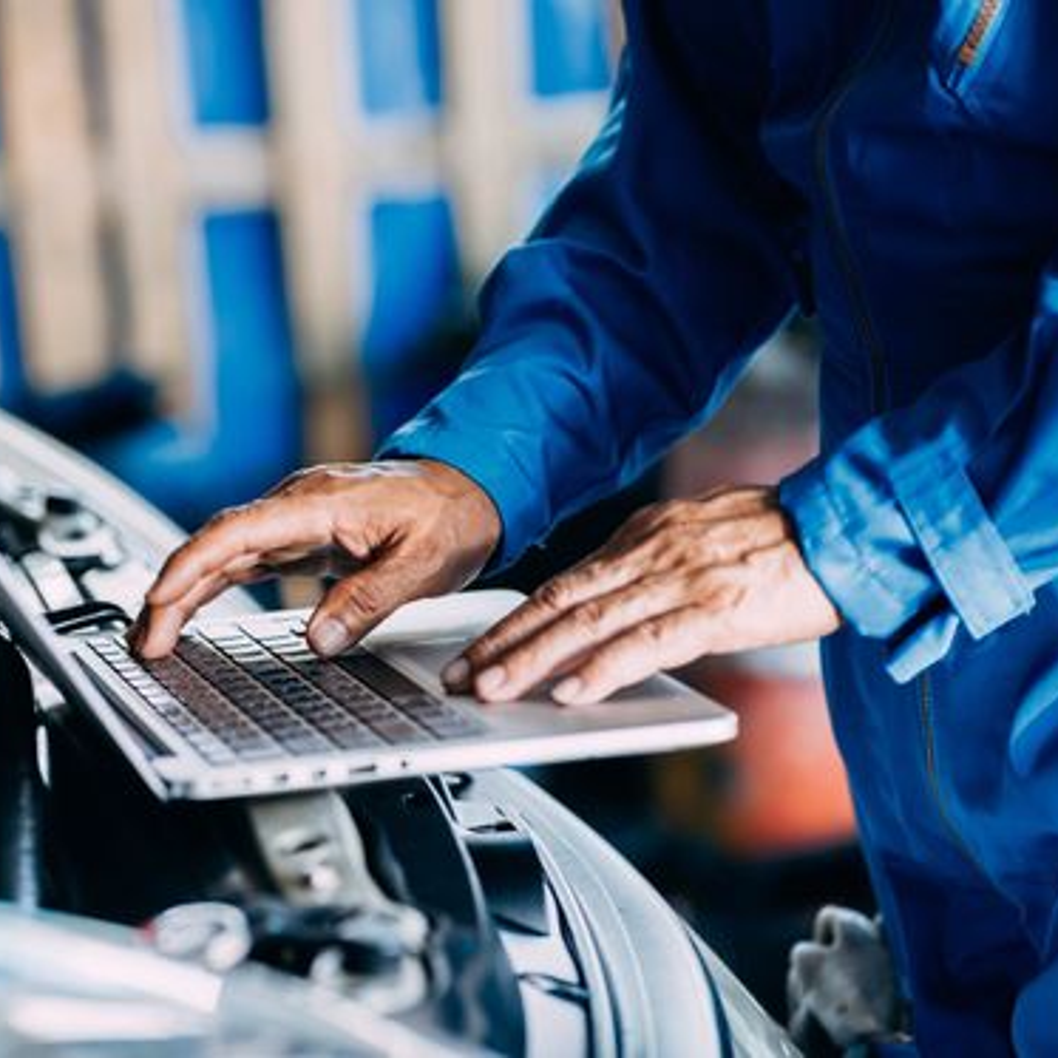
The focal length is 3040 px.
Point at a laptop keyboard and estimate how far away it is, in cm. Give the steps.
Location: (282, 696)
Endpoints: (89, 645), (480, 724)
Apparent size = sqrt((480 - 89)^2 + (724 - 645)^2) = 399 px
Real size ≈ 14.7 cm
Distance from the camera = focal length * real size / apparent size = 3040 * 14.7 / 399 = 112.0 cm
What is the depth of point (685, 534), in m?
1.146
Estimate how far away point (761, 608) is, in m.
1.131
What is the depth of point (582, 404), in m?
1.374
